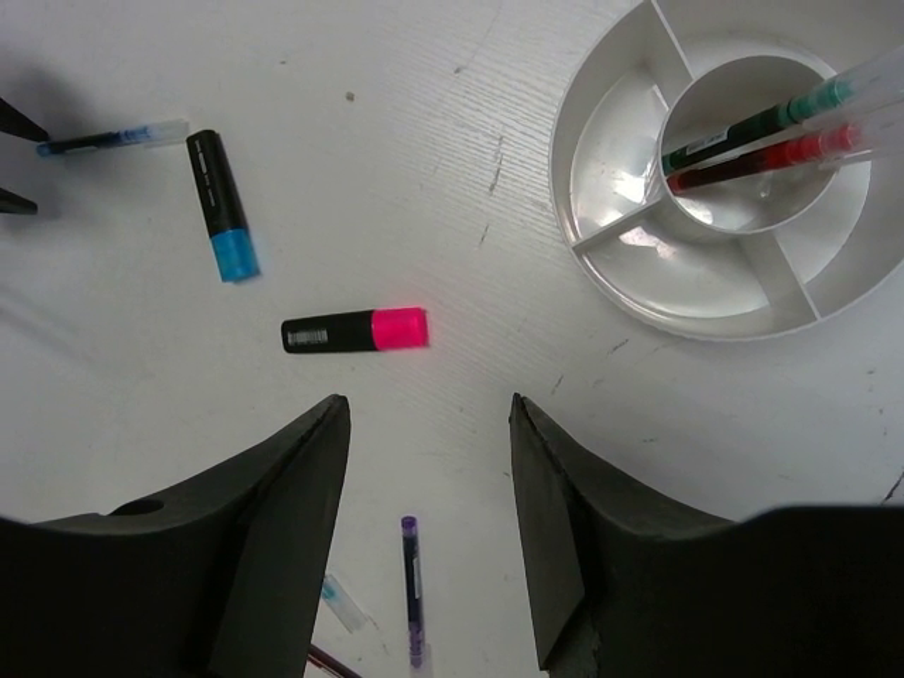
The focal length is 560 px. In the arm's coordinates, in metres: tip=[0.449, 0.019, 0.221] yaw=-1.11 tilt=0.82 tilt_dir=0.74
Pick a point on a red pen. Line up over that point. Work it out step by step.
Red pen: at (763, 154)
Where the gripper would land: (536, 339)
Offset right in the picture ≈ 0.099 m
Offset up in the picture ≈ 0.083 m
Picture right, in the arm's axes = (cos(yaw), sin(yaw)) = (cos(-1.11), sin(-1.11)) = (0.445, -0.896)
Picture up, in the arm's axes = (-sin(yaw), cos(yaw)) = (0.896, 0.445)
Move = offset right * picture right + offset up * picture up = 0.099 * (0.445, -0.896) + 0.083 * (0.896, 0.445) = (0.118, -0.052) m
Goal = tip + move = (0.449, 0.019) + (0.118, -0.052) = (0.567, -0.033) m
Distance to move = sqrt(0.118^2 + (-0.052)^2) = 0.129 m
Lined up already (within 0.02 m)? 0.129 >= 0.02, so no
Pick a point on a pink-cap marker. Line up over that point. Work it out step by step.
Pink-cap marker: at (353, 331)
Where the gripper would land: (536, 339)
Offset right in the picture ≈ -0.119 m
Offset up in the picture ≈ 0.002 m
Picture right, in the arm's axes = (cos(yaw), sin(yaw)) = (cos(-1.11), sin(-1.11)) = (0.445, -0.896)
Picture up, in the arm's axes = (-sin(yaw), cos(yaw)) = (0.896, 0.445)
Move = offset right * picture right + offset up * picture up = -0.119 * (0.445, -0.896) + 0.002 * (0.896, 0.445) = (-0.051, 0.108) m
Goal = tip + move = (0.449, 0.019) + (-0.051, 0.108) = (0.398, 0.127) m
Distance to move = sqrt((-0.051)^2 + 0.108^2) = 0.119 m
Lined up already (within 0.02 m)? 0.119 >= 0.02, so no
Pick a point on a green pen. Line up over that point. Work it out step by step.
Green pen: at (749, 125)
Where the gripper would land: (536, 339)
Offset right in the picture ≈ 0.094 m
Offset up in the picture ≈ 0.095 m
Picture right, in the arm's axes = (cos(yaw), sin(yaw)) = (cos(-1.11), sin(-1.11)) = (0.445, -0.896)
Picture up, in the arm's axes = (-sin(yaw), cos(yaw)) = (0.896, 0.445)
Move = offset right * picture right + offset up * picture up = 0.094 * (0.445, -0.896) + 0.095 * (0.896, 0.445) = (0.127, -0.042) m
Goal = tip + move = (0.449, 0.019) + (0.127, -0.042) = (0.576, -0.023) m
Distance to move = sqrt(0.127^2 + (-0.042)^2) = 0.134 m
Lined up already (within 0.02 m)? 0.134 >= 0.02, so no
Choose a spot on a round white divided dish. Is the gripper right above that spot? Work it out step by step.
Round white divided dish: at (735, 302)
Where the gripper would land: (536, 339)
Offset right in the picture ≈ 0.108 m
Offset up in the picture ≈ 0.024 m
Picture right, in the arm's axes = (cos(yaw), sin(yaw)) = (cos(-1.11), sin(-1.11)) = (0.445, -0.896)
Picture up, in the arm's axes = (-sin(yaw), cos(yaw)) = (0.896, 0.445)
Move = offset right * picture right + offset up * picture up = 0.108 * (0.445, -0.896) + 0.024 * (0.896, 0.445) = (0.070, -0.086) m
Goal = tip + move = (0.449, 0.019) + (0.070, -0.086) = (0.519, -0.067) m
Distance to move = sqrt(0.070^2 + (-0.086)^2) = 0.111 m
Lined up (within 0.02 m)? 0.111 >= 0.02, so no
